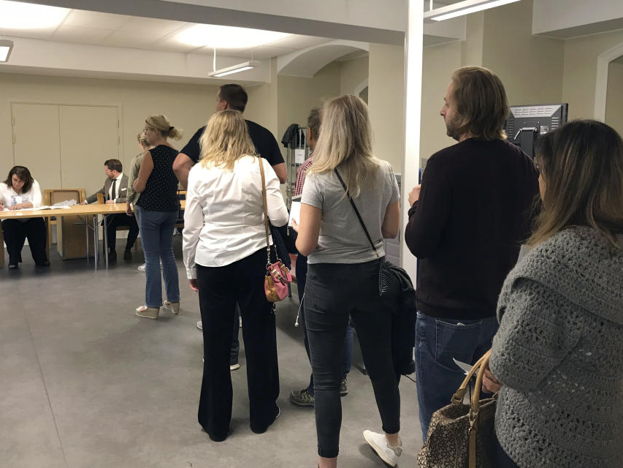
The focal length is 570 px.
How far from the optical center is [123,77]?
28.6 ft

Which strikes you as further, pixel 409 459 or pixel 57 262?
pixel 57 262

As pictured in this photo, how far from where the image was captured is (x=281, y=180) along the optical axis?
122 inches

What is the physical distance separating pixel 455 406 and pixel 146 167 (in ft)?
11.3

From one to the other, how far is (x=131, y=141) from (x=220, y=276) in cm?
745

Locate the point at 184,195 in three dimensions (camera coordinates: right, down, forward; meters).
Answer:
(-1.77, -0.53, 7.90)

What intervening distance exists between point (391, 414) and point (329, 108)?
1218 mm

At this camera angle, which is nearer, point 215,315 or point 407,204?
point 215,315

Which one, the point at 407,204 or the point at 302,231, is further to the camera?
the point at 407,204

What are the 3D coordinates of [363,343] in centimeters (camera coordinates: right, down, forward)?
(20, 41, 214)

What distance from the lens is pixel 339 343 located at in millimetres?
2087

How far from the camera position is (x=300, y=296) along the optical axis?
3.29 meters

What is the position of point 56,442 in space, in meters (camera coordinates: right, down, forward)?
(-1.18, 0.96, 2.63)

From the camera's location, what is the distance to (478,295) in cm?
172

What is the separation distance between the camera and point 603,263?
3.38 ft

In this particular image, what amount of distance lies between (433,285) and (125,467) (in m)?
1.58

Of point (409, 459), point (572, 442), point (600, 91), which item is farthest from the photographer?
point (600, 91)

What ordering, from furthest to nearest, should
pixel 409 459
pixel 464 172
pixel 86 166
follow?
pixel 86 166
pixel 409 459
pixel 464 172

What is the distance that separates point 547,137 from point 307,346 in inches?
80.0

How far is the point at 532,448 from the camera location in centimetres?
112

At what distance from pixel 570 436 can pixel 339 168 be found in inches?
45.9

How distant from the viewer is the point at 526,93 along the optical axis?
5546mm

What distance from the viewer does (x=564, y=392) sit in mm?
1080
